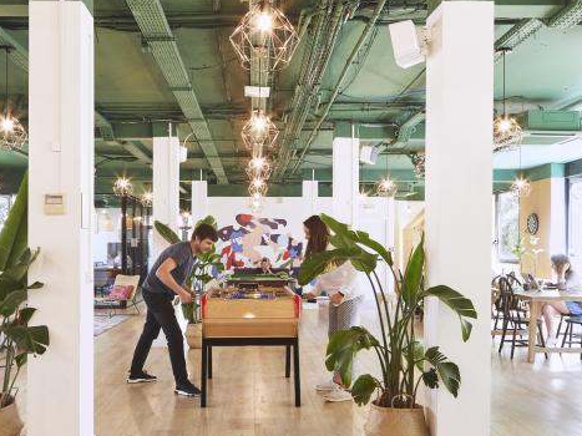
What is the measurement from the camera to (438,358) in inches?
151

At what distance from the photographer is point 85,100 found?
3994 mm

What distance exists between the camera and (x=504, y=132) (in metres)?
7.19

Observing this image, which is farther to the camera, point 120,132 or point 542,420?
point 120,132

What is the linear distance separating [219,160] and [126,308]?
4102mm

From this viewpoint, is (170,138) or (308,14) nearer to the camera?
(308,14)

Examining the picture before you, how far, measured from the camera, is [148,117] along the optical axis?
9.96 m

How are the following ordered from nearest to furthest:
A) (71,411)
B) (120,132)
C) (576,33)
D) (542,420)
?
(71,411), (542,420), (576,33), (120,132)

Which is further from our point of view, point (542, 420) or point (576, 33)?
point (576, 33)

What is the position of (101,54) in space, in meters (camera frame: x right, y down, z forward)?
(-2.26, -1.95, 6.96)

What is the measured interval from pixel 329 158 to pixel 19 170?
26.8 ft

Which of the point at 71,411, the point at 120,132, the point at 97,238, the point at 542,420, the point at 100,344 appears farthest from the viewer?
the point at 97,238

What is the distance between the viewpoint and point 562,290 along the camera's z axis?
8.05 metres

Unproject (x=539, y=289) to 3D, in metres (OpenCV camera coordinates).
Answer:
(3.42, 1.00, 8.26)

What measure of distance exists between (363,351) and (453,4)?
16.1 ft

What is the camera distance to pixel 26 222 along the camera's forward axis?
3856 millimetres

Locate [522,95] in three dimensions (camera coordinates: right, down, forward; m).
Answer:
(3.51, -1.86, 9.18)

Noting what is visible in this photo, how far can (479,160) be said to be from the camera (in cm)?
401

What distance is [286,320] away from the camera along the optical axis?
5.18 meters

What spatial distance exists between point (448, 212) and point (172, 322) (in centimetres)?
288

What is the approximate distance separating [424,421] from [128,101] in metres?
6.97

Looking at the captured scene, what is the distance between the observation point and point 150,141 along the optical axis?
35.8ft

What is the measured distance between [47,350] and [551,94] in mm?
8060
